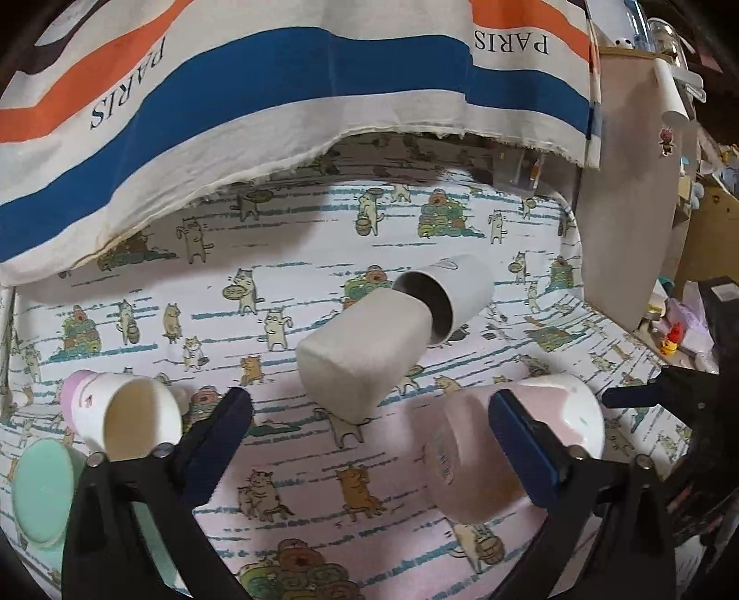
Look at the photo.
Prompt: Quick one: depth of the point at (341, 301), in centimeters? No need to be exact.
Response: 33 centimeters

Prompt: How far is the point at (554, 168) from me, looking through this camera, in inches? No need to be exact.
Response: 16 inches

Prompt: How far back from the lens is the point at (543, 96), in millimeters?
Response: 237 millimeters

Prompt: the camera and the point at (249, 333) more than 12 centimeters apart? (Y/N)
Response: Y

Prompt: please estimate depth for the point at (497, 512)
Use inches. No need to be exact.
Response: 4 inches

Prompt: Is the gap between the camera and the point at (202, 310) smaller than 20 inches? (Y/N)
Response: Y

